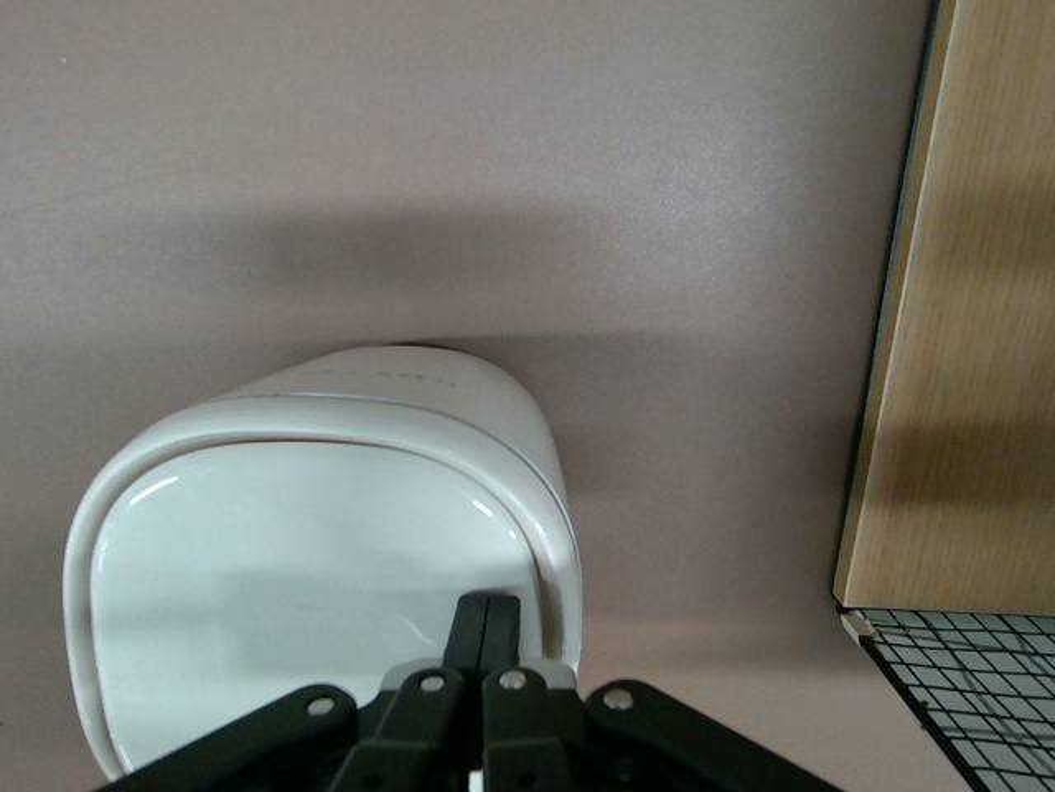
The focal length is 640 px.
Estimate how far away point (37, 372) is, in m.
0.28
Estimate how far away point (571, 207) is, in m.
0.26
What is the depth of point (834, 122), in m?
0.25
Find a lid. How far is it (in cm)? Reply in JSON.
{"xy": [272, 561], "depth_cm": 14.9}
